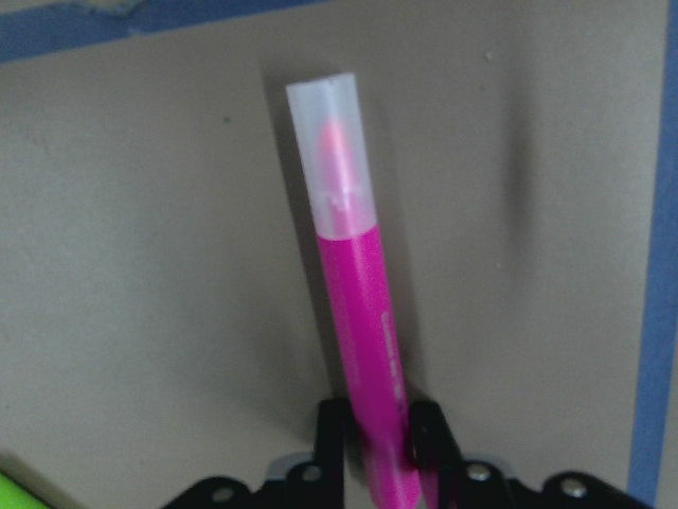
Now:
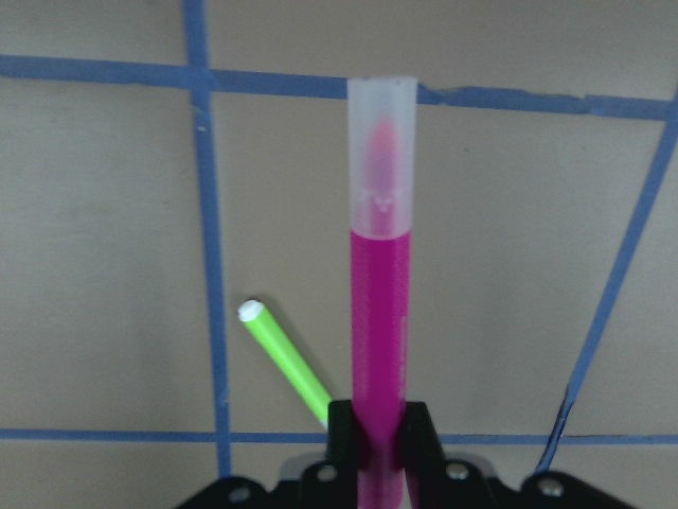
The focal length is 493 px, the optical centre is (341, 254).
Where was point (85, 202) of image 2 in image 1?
out of view
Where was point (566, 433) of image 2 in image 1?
out of view
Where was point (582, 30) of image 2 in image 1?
out of view
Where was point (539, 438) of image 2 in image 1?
out of view
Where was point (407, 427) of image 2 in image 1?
on the gripper
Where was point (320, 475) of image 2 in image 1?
on the gripper
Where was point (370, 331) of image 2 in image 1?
moved
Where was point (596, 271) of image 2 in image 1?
[608, 316]
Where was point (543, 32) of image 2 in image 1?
out of view
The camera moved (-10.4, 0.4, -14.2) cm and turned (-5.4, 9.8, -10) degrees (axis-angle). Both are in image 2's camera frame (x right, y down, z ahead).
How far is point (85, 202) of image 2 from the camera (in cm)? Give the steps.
Match in image 1: out of view, so can't triangulate
Estimated depth ≈ 25.5 cm
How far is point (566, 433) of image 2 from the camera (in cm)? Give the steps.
Match in image 1: out of view, so can't triangulate
Estimated depth ≈ 35.8 cm
